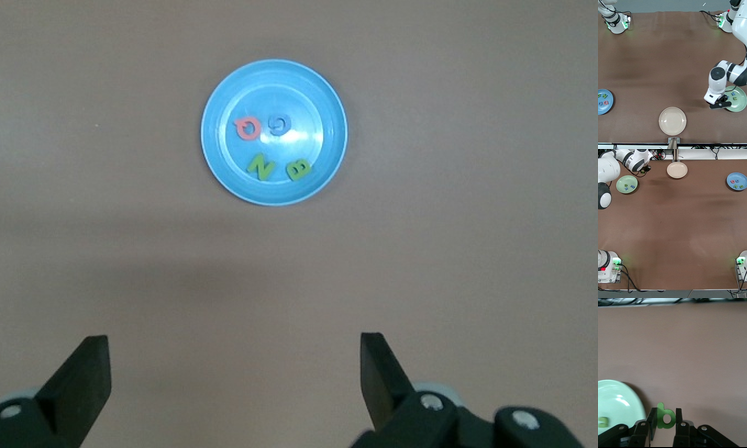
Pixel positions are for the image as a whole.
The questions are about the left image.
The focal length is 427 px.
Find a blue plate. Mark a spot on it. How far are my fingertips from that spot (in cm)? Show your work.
Where the fingertips would meet: pixel (235, 341), depth ≈ 16.4 cm
Blue plate: pixel (321, 103), depth ≈ 58.5 cm
Ahead = object depth - fingertip depth = 58.5 - 16.4 = 42.1 cm
Right of the fingertips ≈ 9.1 cm
Down from the fingertips ≈ -17.3 cm
Distance = √(ahead² + right² + down²) = √(42.1² + 9.1² + (-17.3)²) = 46.4 cm
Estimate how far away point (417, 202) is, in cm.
59.9
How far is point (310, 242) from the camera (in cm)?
60.3
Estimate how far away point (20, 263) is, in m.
0.612
